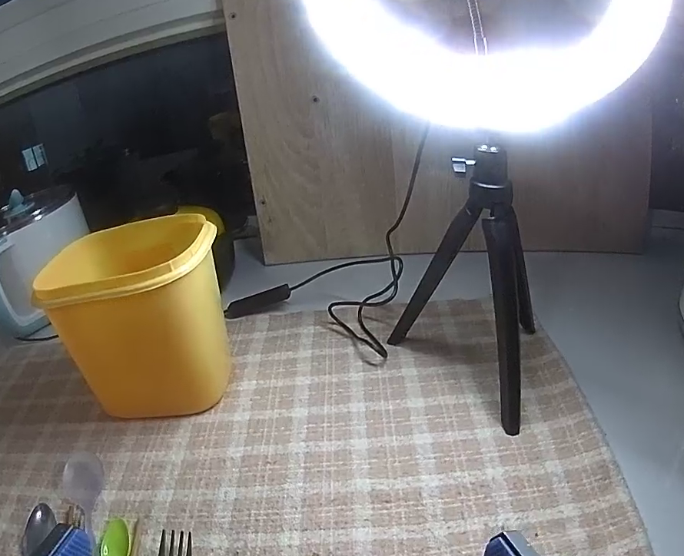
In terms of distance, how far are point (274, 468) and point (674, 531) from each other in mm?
304

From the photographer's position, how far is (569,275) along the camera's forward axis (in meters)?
0.56

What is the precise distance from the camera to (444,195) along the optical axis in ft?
1.94

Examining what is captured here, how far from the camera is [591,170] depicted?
0.58 metres

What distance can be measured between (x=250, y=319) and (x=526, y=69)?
0.37 m

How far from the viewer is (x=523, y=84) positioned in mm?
268

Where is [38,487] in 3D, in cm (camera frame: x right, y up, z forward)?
(-25.3, -16.4, 30.6)

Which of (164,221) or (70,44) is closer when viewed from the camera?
(164,221)

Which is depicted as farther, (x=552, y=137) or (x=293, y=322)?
(x=552, y=137)

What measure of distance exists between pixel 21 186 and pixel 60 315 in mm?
527

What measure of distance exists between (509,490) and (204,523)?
0.21m

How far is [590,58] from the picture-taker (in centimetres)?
22.7

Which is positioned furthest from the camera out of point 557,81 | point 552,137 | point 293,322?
point 552,137

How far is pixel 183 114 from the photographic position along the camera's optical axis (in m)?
0.65

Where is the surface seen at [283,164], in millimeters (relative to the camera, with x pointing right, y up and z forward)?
(-68, 142, 574)

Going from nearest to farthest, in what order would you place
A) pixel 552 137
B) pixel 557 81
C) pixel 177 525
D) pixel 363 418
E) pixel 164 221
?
1. pixel 557 81
2. pixel 177 525
3. pixel 363 418
4. pixel 164 221
5. pixel 552 137

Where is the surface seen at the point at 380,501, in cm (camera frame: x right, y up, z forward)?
(2.8, -14.7, 29.1)

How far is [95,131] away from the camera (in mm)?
643

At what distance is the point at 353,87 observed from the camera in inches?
21.33

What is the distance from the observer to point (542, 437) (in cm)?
33.0

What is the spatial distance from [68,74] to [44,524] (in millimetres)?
611

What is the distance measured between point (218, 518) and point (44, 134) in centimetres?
66.4
